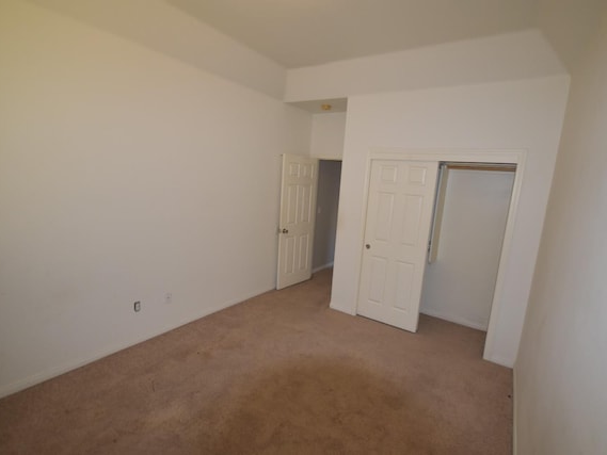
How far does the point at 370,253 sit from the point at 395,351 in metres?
1.18

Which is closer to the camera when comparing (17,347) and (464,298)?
(17,347)

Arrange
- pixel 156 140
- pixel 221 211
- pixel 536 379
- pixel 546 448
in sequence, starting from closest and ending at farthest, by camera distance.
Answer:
pixel 546 448
pixel 536 379
pixel 156 140
pixel 221 211

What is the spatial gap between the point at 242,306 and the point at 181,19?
10.5 feet

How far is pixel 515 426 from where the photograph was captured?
77.6 inches

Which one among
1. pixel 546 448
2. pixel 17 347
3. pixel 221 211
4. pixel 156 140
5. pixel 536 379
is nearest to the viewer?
pixel 546 448

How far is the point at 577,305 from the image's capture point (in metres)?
1.16

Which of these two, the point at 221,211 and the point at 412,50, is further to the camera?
the point at 221,211

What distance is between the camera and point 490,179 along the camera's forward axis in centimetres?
333

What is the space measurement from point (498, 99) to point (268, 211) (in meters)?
3.00

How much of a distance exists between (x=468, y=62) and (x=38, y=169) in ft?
12.1

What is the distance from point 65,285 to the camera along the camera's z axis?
2397 mm

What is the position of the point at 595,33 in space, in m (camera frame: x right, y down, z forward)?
(1.85, -1.22, 1.71)

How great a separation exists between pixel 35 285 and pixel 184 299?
4.27 feet

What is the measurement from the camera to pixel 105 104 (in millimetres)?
2422

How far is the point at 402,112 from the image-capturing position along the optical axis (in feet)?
10.4

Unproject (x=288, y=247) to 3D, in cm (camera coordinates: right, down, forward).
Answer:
(-22, 32, 451)

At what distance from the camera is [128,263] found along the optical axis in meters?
2.77

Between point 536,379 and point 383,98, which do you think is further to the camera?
point 383,98

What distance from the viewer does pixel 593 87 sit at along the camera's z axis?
1591 millimetres

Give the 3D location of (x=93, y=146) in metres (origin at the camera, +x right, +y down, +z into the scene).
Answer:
(-1.70, -0.66, 2.40)

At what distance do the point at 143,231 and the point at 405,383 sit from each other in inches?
111

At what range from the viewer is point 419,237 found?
3.24 m
